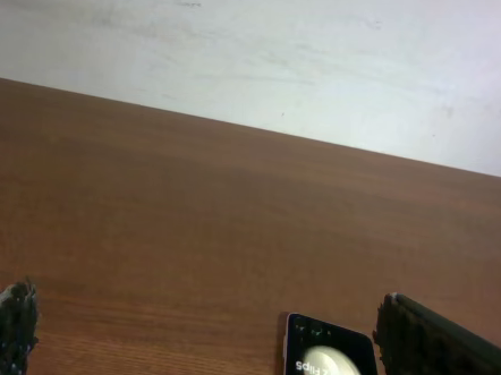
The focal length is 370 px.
(1) Wrist camera view: which way, up or down, to aim the gripper at the phone?
Solution: down
(2) What's the along-axis gap between the gripper tips and the phone (cm)? Roughly is fine.
Solution: 13 cm
(3) What direction, left or right, puts the gripper in line with the phone?
Solution: right
